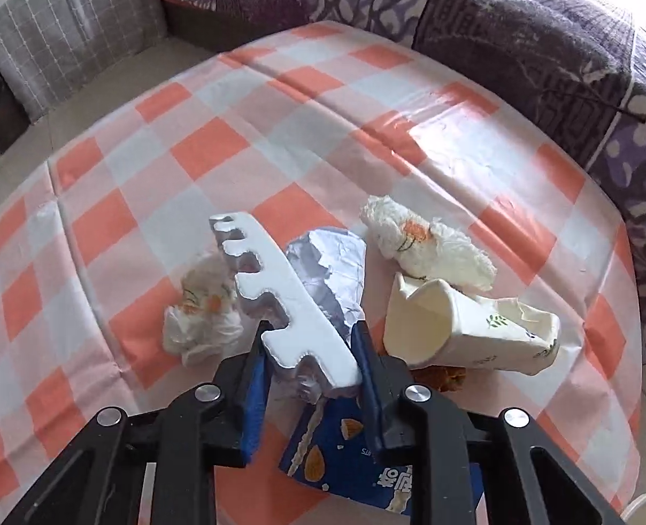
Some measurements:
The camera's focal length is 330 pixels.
Q: Is the crumpled white bag located at (203,314) nearer the camera than the point at (553,329), or is it the reverse?
A: The point at (553,329).
Q: Give the 3D distance separating the purple patterned bed located at (502,25) and the blue snack box located at (347,463).
A: Approximately 42.3 cm.
Q: Check if the tissue wad located at (428,244) is closer to camera than the purple patterned bed located at (502,25).
A: Yep.
Q: Does the white notched foam strip located at (283,303) lie beyond 7 cm of the camera?
A: Yep.
Q: How far into the scene is the crushed paper cup located at (470,330), counting from the camera?
A: Approximately 10.6 cm.
Q: Distance of the point at (193,296) from the lens?
A: Approximately 16.3 cm.
Q: From the camera's viewpoint, is the blue snack box located at (347,463) closer in than the point at (345,173)?
A: Yep.
